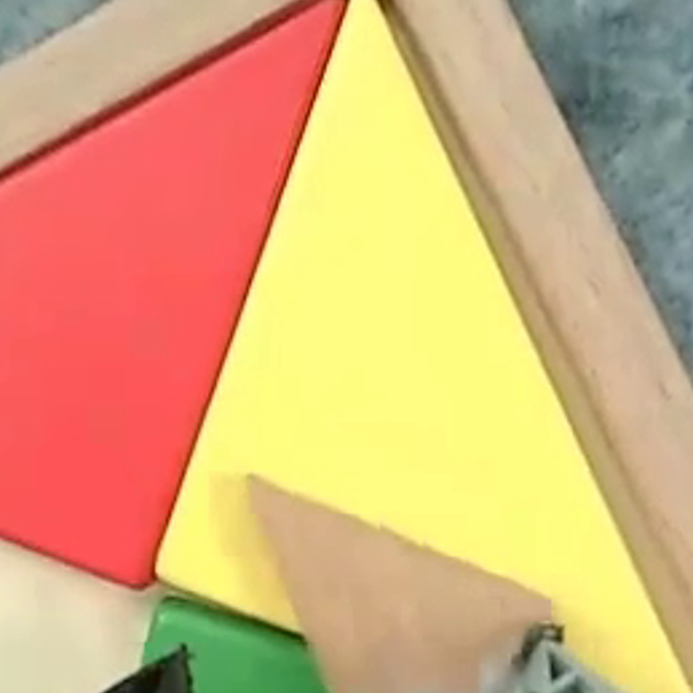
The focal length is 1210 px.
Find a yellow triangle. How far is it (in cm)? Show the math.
Position in the image: (386, 391)
Edges: (159, 556), (549, 380)
Apparent size = sqrt((549 - 159)^2 + (556 - 380)^2) = 428 px
Actual size: about 4.7 cm
Depth = focal length * actual size / apparent size = 1210 * 4.7 / 428 = 13.3 cm
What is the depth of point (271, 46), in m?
0.13
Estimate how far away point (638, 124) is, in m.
0.13
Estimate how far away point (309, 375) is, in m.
0.13
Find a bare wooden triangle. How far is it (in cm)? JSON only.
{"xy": [378, 648], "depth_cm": 12.3}
